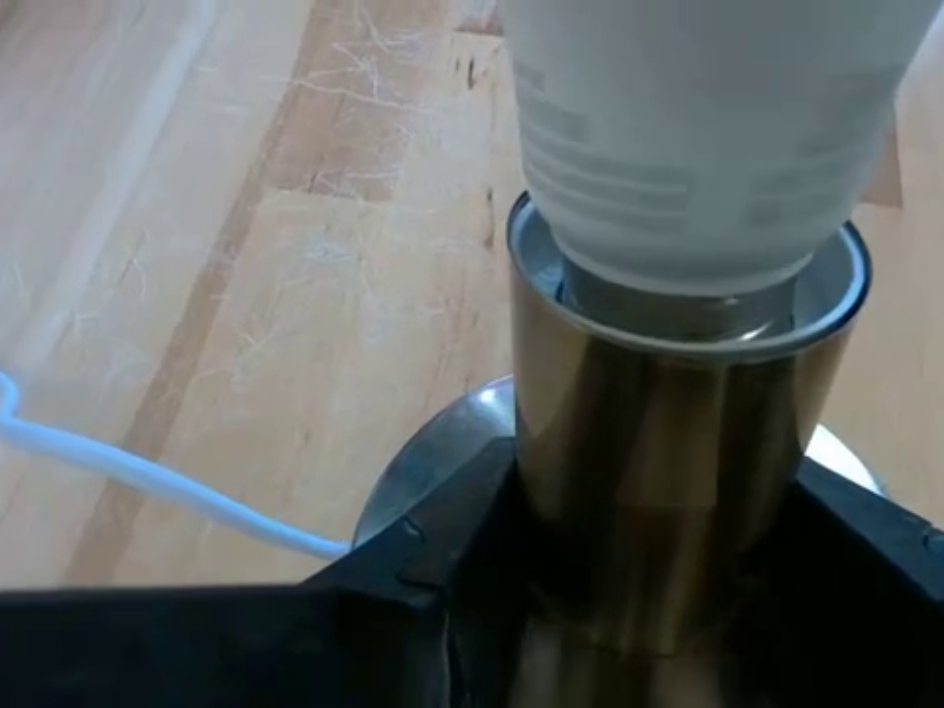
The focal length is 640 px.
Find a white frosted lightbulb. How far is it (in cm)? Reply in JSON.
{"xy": [707, 105], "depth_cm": 4.7}
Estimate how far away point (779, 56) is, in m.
0.044
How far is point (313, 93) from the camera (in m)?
0.232
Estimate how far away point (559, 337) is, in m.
0.065
